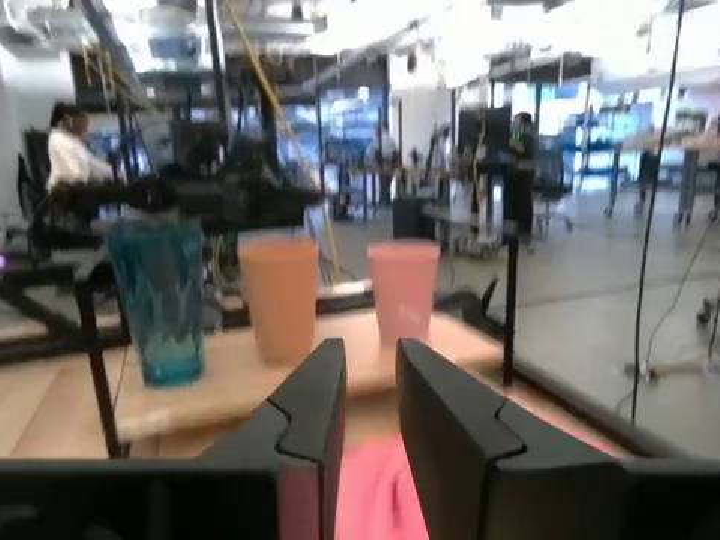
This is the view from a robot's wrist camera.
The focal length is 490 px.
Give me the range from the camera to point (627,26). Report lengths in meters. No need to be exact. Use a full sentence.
Point (627,26) has a depth from the camera of 4.9 m.
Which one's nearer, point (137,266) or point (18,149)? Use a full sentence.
Between point (18,149) and point (137,266), the nearer to the camera turns out to be point (137,266).
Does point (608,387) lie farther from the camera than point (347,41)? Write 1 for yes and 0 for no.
0
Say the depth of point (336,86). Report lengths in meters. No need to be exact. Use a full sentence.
The camera sees point (336,86) at a depth of 5.4 m.
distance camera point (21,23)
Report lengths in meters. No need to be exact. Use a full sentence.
In camera coordinates, point (21,23) has a depth of 4.4 m.
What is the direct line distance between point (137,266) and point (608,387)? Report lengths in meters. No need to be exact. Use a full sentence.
The real-world distance between point (137,266) and point (608,387) is approximately 2.4 m.
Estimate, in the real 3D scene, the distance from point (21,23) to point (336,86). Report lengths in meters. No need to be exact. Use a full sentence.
The 3D distance between point (21,23) and point (336,86) comes to 3.1 m.
